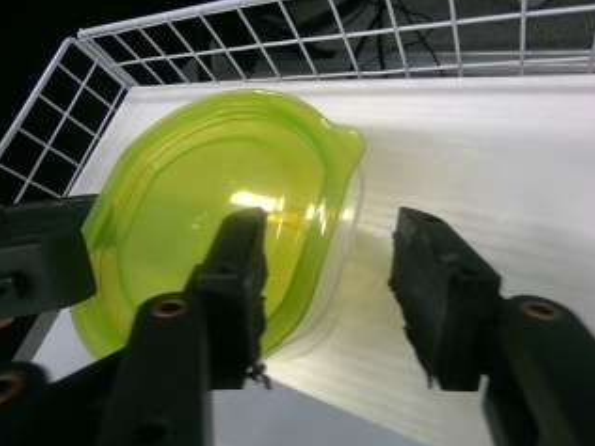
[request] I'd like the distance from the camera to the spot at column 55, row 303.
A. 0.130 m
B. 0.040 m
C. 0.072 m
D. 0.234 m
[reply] A.
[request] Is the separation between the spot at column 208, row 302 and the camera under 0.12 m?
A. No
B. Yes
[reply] B.
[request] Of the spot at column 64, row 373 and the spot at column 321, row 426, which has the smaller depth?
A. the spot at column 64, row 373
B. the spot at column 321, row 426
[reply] B.
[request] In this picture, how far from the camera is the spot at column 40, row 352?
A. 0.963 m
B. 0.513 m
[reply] B.
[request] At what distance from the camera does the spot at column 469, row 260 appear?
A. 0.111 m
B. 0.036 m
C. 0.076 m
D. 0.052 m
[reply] C.
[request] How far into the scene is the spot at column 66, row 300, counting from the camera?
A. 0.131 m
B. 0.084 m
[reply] A.
